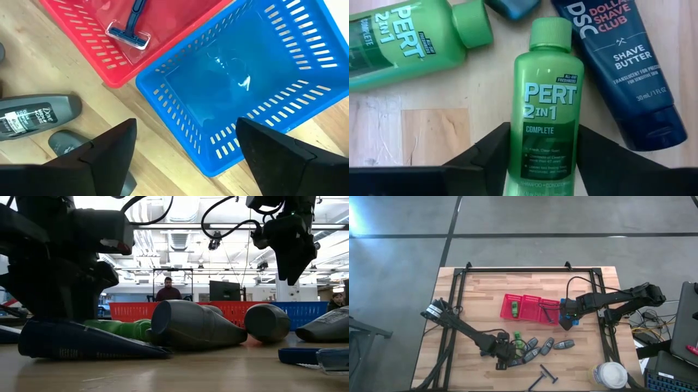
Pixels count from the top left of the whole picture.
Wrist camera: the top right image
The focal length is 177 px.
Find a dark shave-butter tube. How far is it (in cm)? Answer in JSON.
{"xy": [627, 71], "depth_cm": 9.5}
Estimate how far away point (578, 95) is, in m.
0.090
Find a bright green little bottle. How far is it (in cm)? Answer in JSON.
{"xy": [548, 98], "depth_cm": 8.6}
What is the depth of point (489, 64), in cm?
11.9
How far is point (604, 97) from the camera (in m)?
0.103
